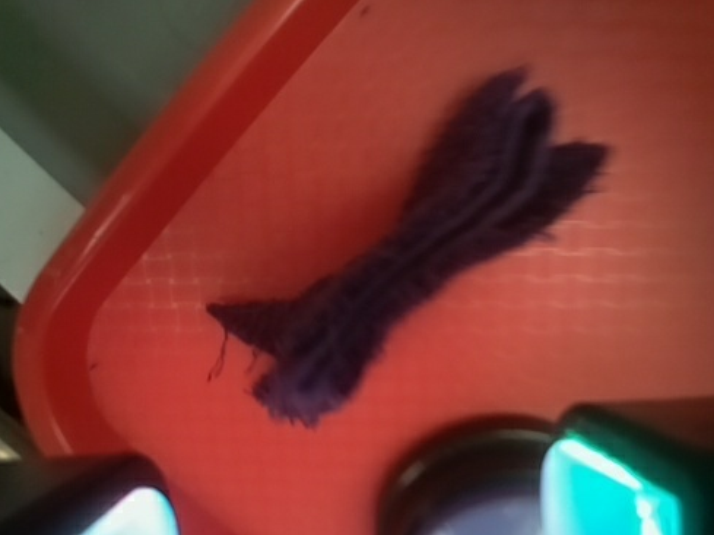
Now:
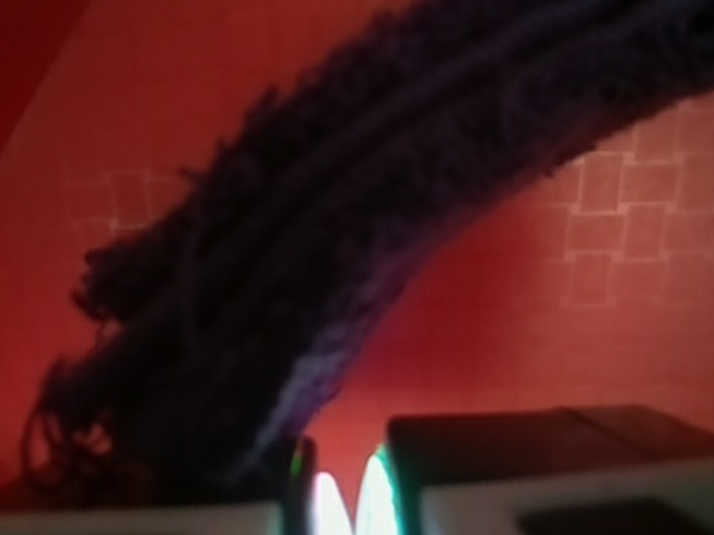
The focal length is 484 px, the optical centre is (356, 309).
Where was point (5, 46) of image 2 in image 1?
[173, 190]
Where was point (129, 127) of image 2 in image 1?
[237, 236]
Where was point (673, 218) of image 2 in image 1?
[535, 294]
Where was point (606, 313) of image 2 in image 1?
[500, 346]
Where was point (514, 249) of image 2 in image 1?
[447, 309]
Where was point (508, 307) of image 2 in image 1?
[445, 341]
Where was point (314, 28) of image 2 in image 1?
[342, 192]
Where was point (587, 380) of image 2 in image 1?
[492, 385]
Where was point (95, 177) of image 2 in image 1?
[214, 262]
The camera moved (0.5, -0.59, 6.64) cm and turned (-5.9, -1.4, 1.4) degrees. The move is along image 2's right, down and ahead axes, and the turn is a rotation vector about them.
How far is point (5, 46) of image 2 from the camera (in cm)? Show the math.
Match in image 1: (173, 190)
Lens distortion: too large to triangulate
Depth by eye ≈ 7.1 cm
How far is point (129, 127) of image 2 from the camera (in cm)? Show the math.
Match in image 1: (237, 236)
Lens distortion: small
Without the rotation = (237, 236) rotated by (5.9, 1.4, -1.4) degrees = (245, 187)
Parallax in x = 245 − 129 = 116 px
Pixels from centre = 245 − 356 = -111 px
Depth = (focal length × move right − pixels from centre × move ahead) ÷ parallax = (484 × 0.5 − (-111) × 6.64) ÷ 116 = (242 − (-737.04)) ÷ 116 = 979.04 ÷ 116 = 8.4 cm
